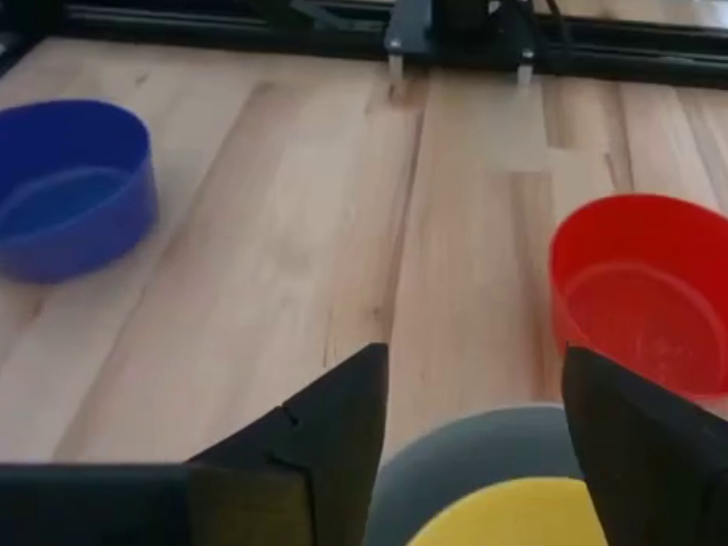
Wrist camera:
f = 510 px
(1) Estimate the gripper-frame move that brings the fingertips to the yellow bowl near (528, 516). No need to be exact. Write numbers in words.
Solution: Right: one inch, down: three inches and forward: one inch
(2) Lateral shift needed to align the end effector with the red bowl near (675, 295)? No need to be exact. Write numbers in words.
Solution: Right: five inches
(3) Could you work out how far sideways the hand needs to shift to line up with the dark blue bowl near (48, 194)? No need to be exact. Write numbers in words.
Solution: Left: ten inches
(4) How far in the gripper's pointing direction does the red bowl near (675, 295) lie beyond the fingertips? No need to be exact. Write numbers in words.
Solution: Seven inches
